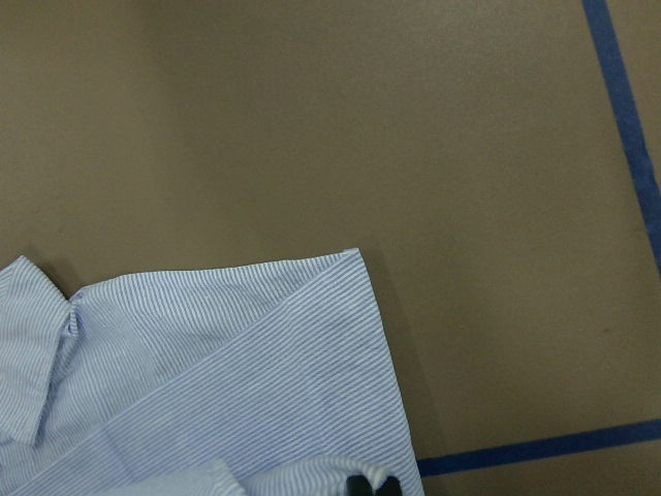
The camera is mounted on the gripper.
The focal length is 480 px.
How far apart, point to point, are the surface at column 437, row 308 and the surface at column 203, row 463?
a) 9.8 cm
b) 16.3 cm
-> b
Please tell me the depth of the surface at column 452, row 38 as seen from the camera.
a) 11.4 cm
b) 24.2 cm
-> b
Give the 3D distance separating the surface at column 452, row 38 and the surface at column 208, row 355.
a) 10.8 cm
b) 21.8 cm
-> b
I want to know how far the surface at column 325, row 367 is from the camera.
a) 52.6 cm
b) 12.8 cm
c) 106.6 cm
d) 26.0 cm
-> d
Depth to the surface at column 437, row 308, please.
a) 14.3 cm
b) 24.9 cm
c) 75.4 cm
d) 43.3 cm
-> b
Where along the depth axis is the surface at column 404, row 399, counting from the camera?
a) 25.5 cm
b) 13.2 cm
-> a
